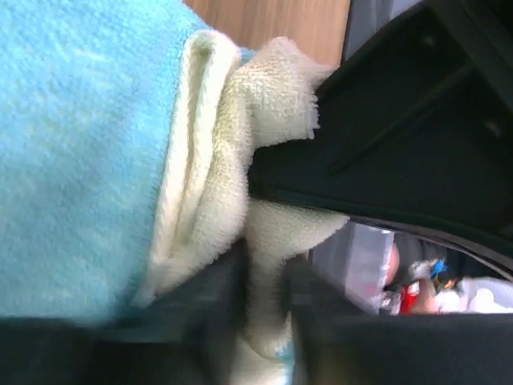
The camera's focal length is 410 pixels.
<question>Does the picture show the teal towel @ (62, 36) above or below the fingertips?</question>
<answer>above</answer>
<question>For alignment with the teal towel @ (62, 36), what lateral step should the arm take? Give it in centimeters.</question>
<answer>3.8 cm left</answer>
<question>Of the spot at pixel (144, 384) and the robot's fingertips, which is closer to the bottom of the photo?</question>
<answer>the spot at pixel (144, 384)</answer>
